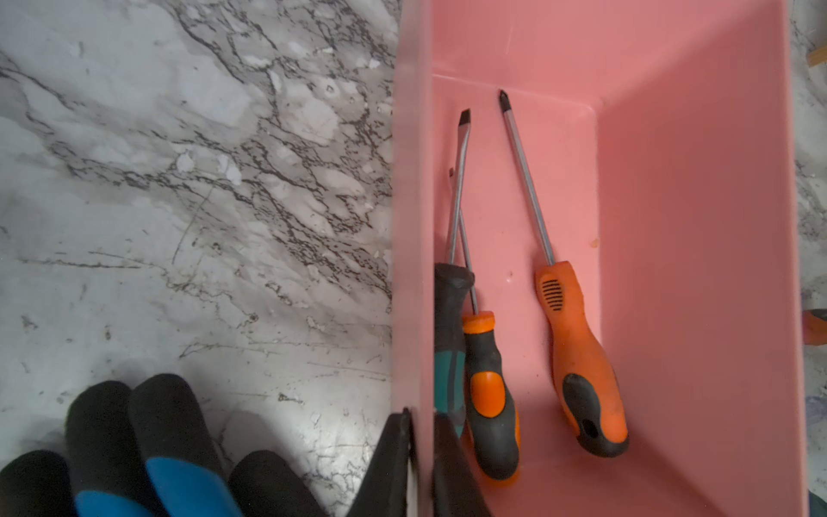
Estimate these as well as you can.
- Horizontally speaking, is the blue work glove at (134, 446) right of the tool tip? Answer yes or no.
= No.
